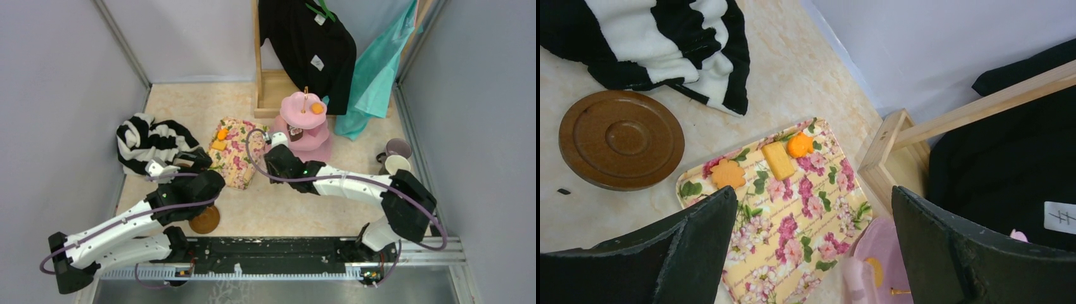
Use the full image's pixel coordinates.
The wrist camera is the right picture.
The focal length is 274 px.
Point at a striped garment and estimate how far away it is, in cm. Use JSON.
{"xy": [666, 44], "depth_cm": 30.1}
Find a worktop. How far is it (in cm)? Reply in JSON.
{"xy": [805, 69], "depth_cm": 54.5}
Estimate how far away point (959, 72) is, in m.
0.60
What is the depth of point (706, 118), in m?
0.36
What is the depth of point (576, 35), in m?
0.24
